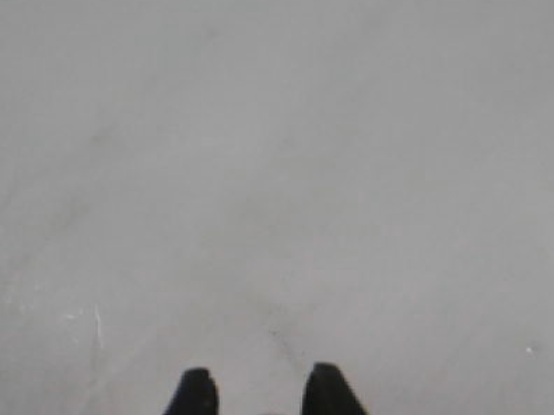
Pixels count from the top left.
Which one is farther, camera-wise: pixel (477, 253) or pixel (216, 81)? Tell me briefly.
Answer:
Probably pixel (216, 81).
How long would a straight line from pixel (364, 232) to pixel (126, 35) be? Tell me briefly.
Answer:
It comes to 0.14 meters.
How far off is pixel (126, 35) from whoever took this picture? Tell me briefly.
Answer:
0.29 meters from the camera.
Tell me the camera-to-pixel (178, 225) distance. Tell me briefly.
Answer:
Depth: 0.25 meters.
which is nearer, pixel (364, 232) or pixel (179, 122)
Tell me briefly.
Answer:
Pixel (364, 232) is closer to the camera.
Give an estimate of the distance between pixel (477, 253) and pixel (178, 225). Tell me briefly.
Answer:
Around 0.10 meters, point to point.
